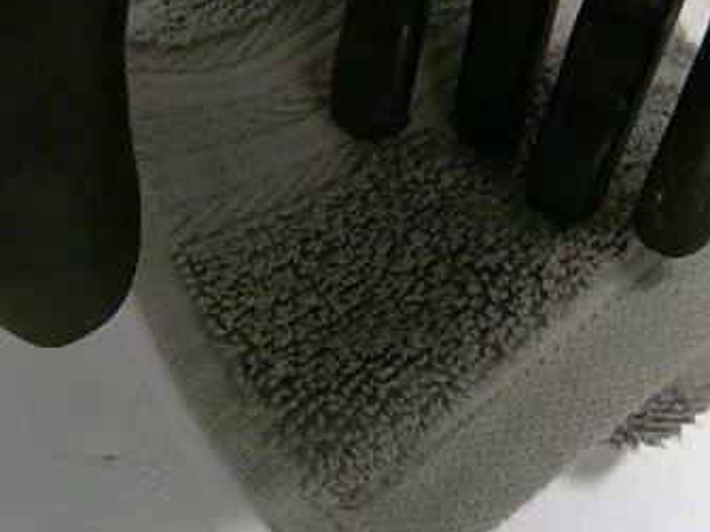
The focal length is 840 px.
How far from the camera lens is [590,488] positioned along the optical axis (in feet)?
0.574

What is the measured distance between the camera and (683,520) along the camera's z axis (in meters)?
0.192

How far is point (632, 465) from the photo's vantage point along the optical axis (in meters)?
0.189

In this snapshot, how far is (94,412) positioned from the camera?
0.119 metres

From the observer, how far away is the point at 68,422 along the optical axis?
116 millimetres
